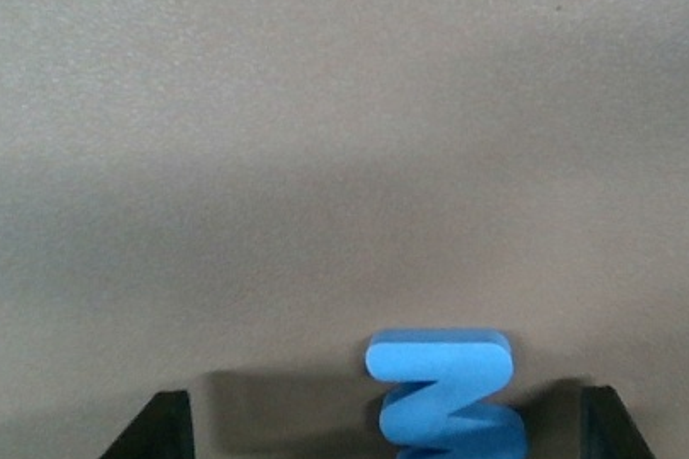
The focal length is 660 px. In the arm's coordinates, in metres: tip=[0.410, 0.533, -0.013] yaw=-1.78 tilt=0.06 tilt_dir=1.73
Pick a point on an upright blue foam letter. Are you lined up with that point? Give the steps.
Upright blue foam letter: at (444, 415)
Where the gripper would land: (387, 396)
Offset right in the image ≈ 0.015 m
Offset up in the image ≈ 0.005 m (measured parallel to the ground, though from here the point appears below the landing spot)
Image right, in the arm's axes = (cos(yaw), sin(yaw)) = (cos(-1.78), sin(-1.78)) = (-0.208, -0.978)
Image up, in the arm's axes = (-sin(yaw), cos(yaw)) = (0.978, -0.208)
Move = offset right · image right + offset up · image up = 0.015 · (-0.208, -0.978) + 0.005 · (0.978, -0.208) = (0.002, -0.016) m
Target = tip + move = (0.410, 0.533) + (0.002, -0.016) = (0.412, 0.517) m
Length of the move = √(0.002² + (-0.016)²) = 0.016 m
Lined up (within 0.02 m)? 0.016 < 0.02, so yes
